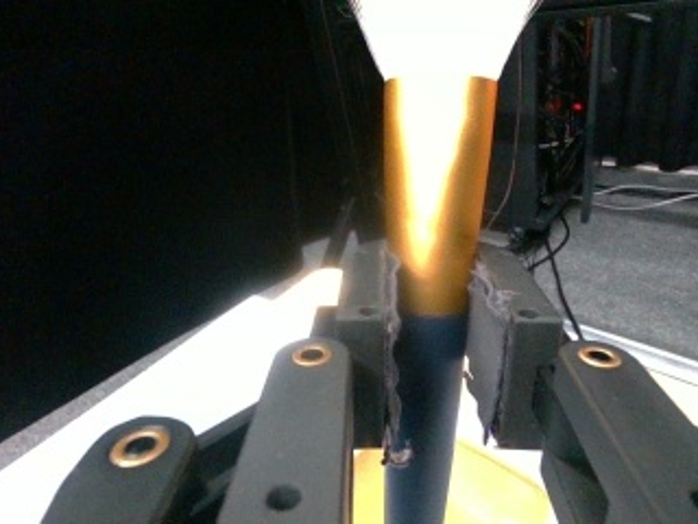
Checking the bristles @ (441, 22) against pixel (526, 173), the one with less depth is the bristles @ (441, 22).
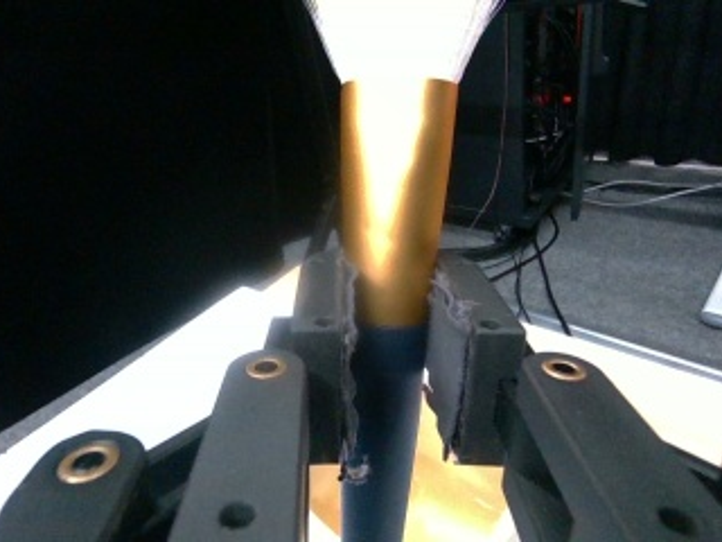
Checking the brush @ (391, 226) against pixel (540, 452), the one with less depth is pixel (540, 452).
